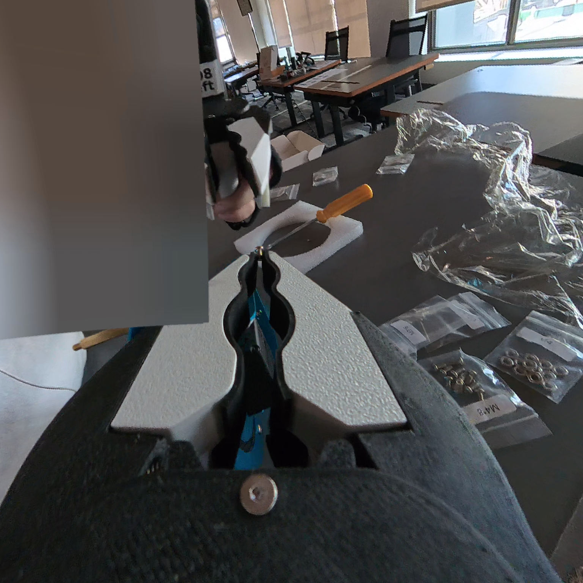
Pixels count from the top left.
**Question:** Let me check the distance from the white foam block at 341,232 to the orange-handled screwdriver at 345,201. Answer in mm. Return JSON.
**Answer:** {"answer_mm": 44}

**Question:** Let me check the distance from the surface at 532,435 to the surface at 353,107. Answer in mm. Return JSON.
**Answer:** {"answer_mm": 2800}

**Question:** Let me check the distance from the surface at 515,313 to the surface at 552,402. Answer in mm. Return JSON.
**Answer:** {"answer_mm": 69}

**Question:** Let me check the distance from the surface at 444,177 to the surface at 516,13. Answer in mm. Return JSON.
**Answer:** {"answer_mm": 4384}

**Question:** Let me know the depth of the orange-handled screwdriver at 345,201. Answer in mm. Return JSON.
**Answer:** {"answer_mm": 366}

